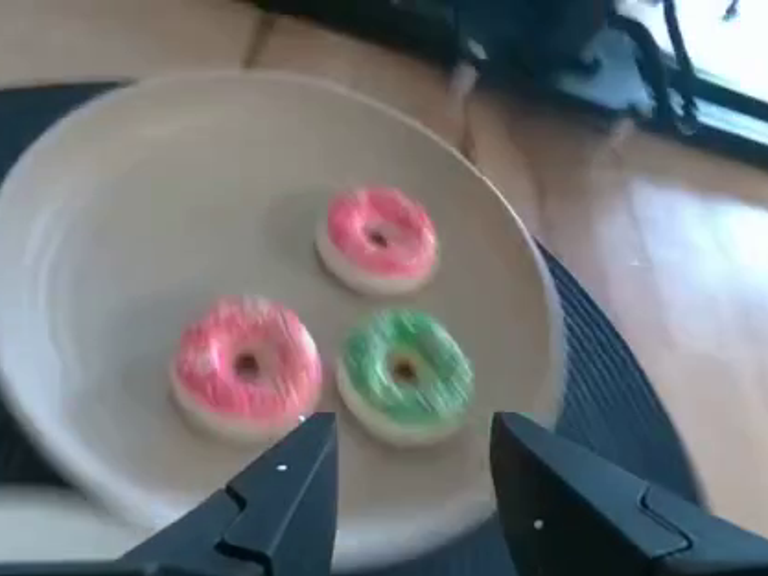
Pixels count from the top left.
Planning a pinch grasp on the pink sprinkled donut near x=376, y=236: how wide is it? About 4.6 centimeters across.
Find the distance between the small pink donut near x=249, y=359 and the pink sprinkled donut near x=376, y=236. About 7.3 centimeters.
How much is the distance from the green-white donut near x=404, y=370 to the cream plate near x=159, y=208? It's about 10.5 centimeters.
